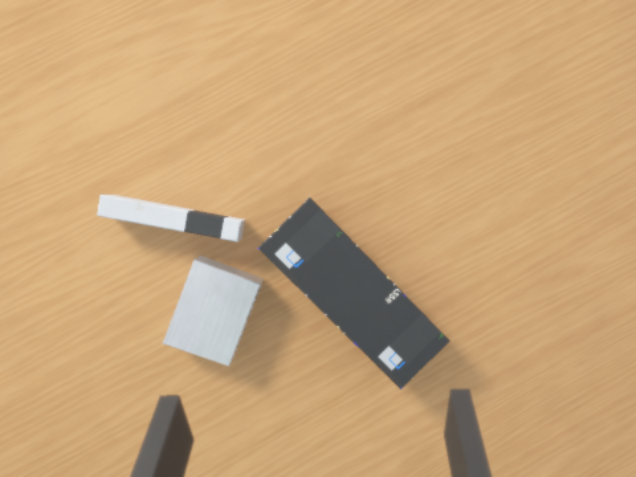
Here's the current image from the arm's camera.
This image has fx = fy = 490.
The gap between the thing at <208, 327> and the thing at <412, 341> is 2 cm.
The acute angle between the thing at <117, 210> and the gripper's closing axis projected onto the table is 12°.
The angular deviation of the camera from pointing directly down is 5°.
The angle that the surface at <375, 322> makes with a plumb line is 90°.
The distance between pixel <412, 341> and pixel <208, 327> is 15 cm.
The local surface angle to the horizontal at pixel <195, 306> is 0°.
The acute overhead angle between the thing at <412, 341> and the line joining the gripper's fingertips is 47°.
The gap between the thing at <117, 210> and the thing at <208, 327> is 2 cm.
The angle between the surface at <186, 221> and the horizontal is 0°.
